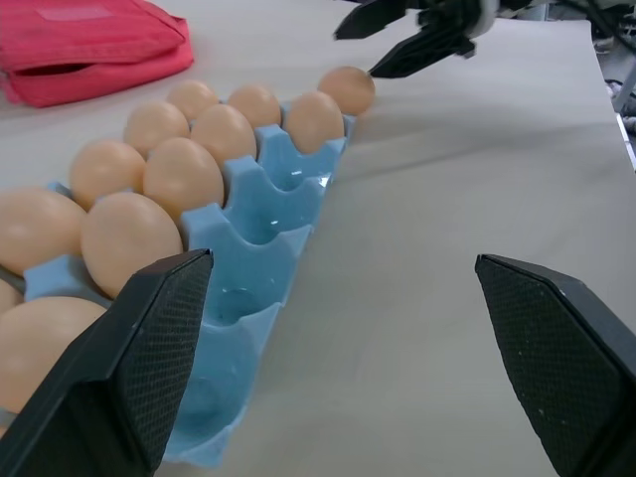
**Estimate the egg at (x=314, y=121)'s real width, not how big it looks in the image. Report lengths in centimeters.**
3.8 cm

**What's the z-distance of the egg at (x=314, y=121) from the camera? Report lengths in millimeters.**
266 mm

